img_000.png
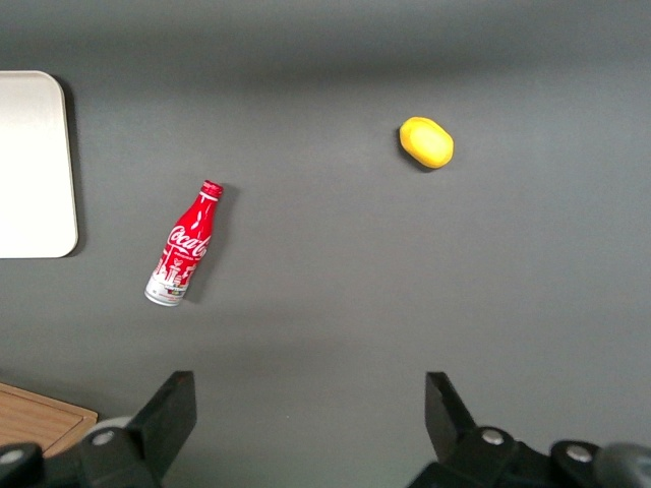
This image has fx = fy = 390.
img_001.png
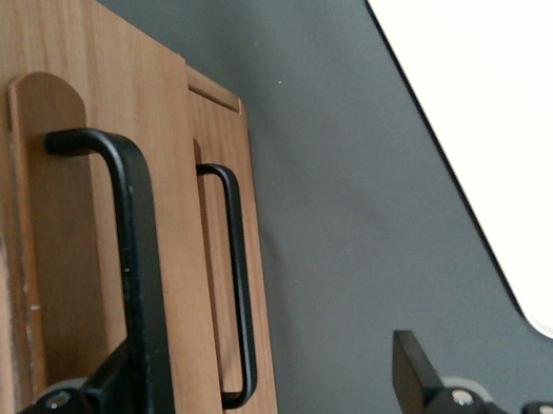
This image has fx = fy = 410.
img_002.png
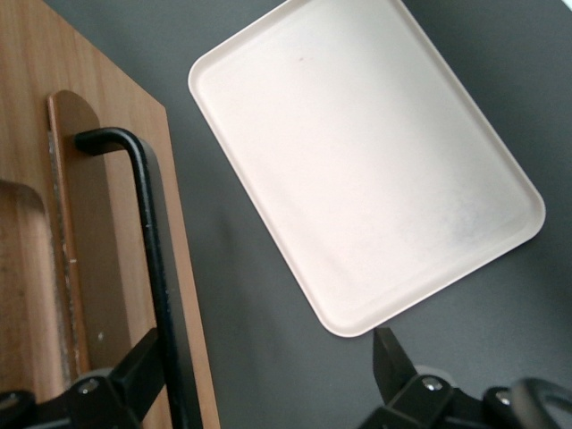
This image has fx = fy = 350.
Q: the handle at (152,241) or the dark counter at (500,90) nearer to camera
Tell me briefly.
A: The handle is closer.
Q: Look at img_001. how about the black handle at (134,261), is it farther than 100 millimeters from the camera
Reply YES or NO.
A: YES
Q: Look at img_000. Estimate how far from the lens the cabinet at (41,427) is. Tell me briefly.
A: 572 millimeters from the camera.
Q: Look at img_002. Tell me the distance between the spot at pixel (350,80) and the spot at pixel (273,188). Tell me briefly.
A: I'd say 159 millimeters.
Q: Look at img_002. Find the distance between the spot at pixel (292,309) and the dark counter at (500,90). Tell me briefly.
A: They're about 346 millimeters apart.
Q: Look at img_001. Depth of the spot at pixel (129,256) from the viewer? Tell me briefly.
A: I'd say 142 millimeters.
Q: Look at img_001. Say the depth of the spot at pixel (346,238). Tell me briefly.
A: I'd say 395 millimeters.
